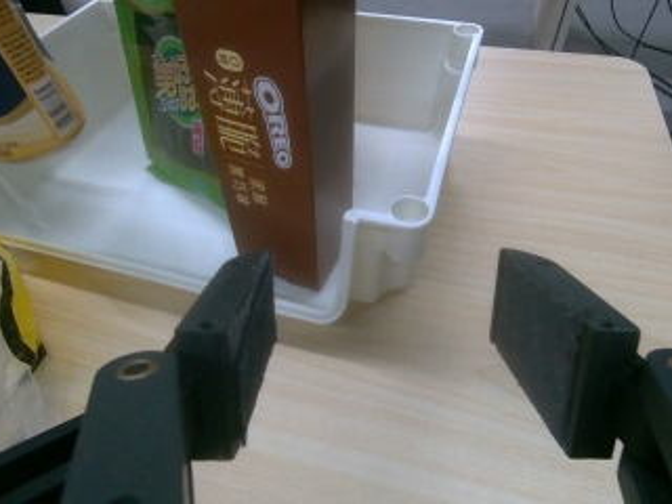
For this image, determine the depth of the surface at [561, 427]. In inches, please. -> It's roughly 2.9 in from the lens.
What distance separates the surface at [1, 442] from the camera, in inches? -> Looks like 7.8 in.
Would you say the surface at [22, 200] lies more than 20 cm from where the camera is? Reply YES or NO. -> YES
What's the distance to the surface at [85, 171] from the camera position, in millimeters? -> Estimated at 344 mm.
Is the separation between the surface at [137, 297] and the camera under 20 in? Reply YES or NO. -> YES
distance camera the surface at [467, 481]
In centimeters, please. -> 19.5 cm or so.
